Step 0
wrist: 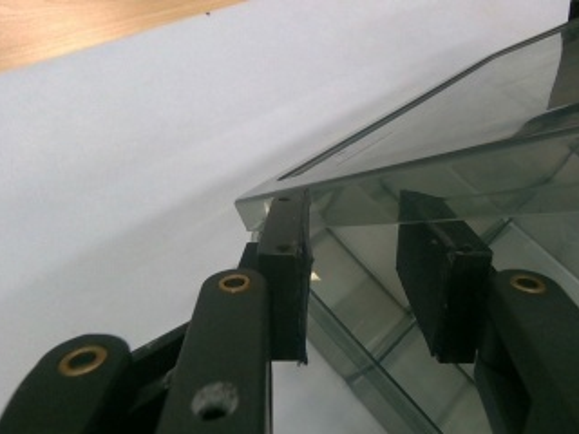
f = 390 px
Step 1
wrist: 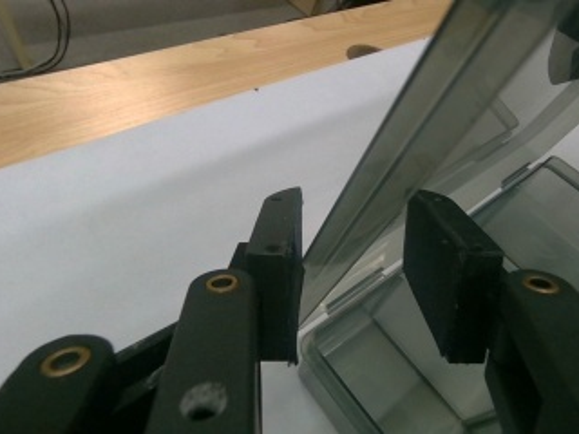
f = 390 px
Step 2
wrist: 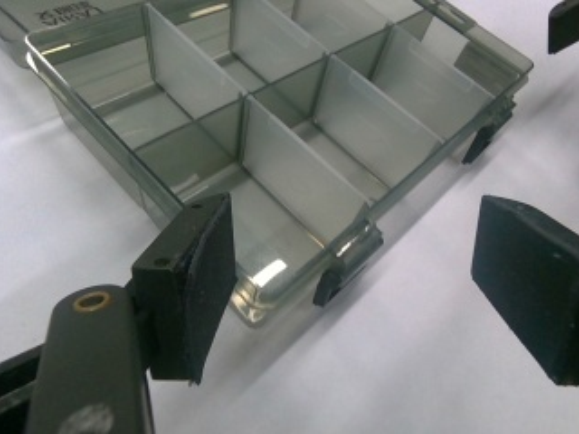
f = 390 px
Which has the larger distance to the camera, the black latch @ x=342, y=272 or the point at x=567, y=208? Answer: the point at x=567, y=208
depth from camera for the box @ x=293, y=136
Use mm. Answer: about 142 millimetres
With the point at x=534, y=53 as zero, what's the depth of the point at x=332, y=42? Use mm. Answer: about -61 millimetres
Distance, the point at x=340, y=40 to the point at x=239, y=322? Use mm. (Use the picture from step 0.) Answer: about 280 millimetres
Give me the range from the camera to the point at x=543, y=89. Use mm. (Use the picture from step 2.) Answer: about 265 millimetres
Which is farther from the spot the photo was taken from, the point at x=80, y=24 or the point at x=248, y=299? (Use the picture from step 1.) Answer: the point at x=80, y=24
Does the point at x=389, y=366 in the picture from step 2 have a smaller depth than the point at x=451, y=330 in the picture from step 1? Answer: no
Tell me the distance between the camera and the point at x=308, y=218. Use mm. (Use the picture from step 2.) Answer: about 164 millimetres
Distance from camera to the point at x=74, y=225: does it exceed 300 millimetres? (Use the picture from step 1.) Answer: no
